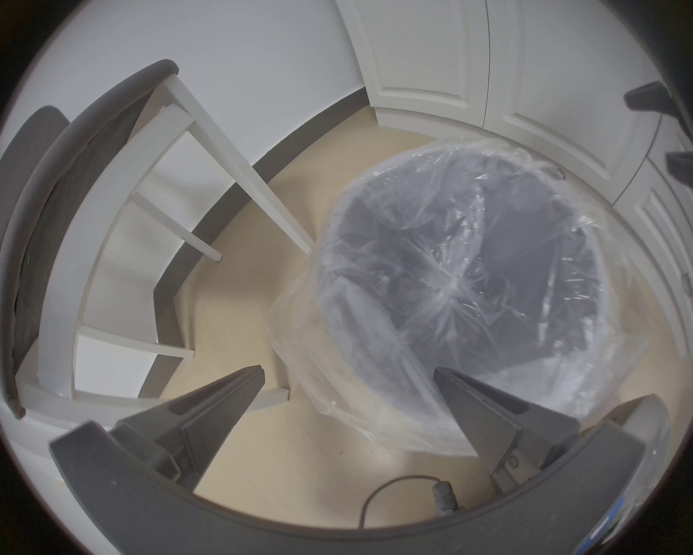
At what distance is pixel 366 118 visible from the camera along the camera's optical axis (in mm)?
650

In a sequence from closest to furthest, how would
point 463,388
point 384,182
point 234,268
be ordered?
point 463,388 → point 384,182 → point 234,268

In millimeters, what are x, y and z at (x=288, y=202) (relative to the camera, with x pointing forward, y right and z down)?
(561, -184, -245)

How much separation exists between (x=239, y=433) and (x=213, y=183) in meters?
0.751

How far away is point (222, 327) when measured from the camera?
0.457 meters

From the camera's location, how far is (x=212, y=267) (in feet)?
1.862

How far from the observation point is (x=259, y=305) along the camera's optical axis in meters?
0.442

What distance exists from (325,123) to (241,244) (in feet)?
2.016

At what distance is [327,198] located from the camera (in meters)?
0.511

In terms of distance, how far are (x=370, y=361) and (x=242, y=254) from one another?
1.838ft

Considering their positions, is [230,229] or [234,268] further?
[230,229]

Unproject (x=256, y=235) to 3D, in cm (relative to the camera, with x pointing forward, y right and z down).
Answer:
(55.0, -28.5, -13.8)

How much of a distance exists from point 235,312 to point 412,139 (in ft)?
2.541

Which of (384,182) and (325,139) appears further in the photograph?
(325,139)

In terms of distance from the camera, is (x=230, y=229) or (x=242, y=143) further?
(x=230, y=229)

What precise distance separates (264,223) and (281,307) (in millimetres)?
304

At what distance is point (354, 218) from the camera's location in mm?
157

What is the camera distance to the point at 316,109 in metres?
0.584

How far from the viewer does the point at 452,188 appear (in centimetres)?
17.1

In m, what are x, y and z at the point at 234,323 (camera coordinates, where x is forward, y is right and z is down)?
(0.448, -0.299, 0.121)

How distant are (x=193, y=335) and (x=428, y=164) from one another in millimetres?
729

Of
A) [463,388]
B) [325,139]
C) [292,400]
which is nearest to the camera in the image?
[463,388]

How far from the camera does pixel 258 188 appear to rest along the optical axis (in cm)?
26.4
